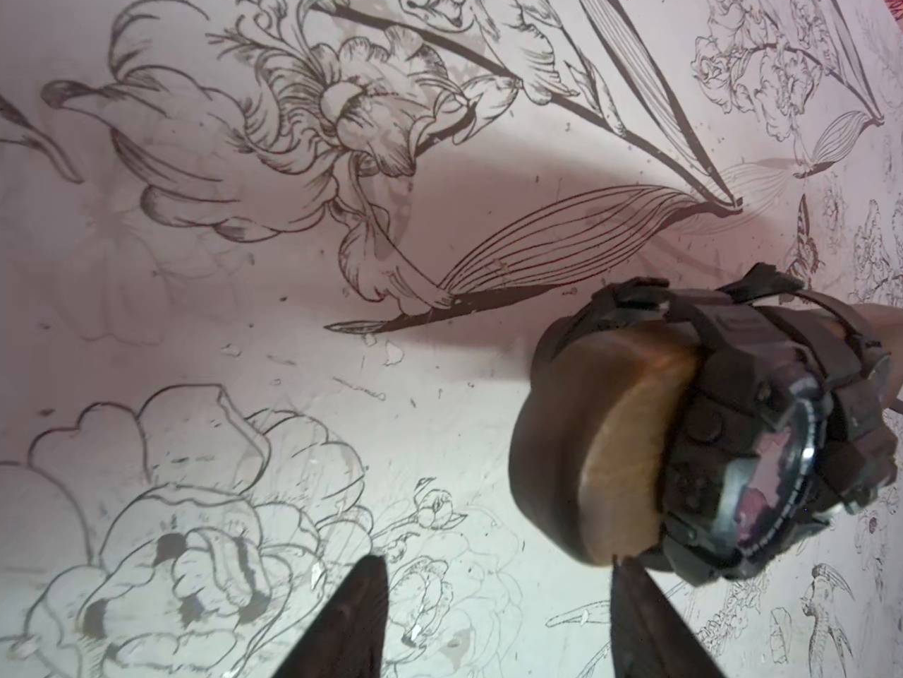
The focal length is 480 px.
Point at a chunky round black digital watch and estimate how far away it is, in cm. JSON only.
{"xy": [782, 448], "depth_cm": 11.1}
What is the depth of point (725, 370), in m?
0.106
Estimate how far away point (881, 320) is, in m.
0.215
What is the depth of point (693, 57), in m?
0.275
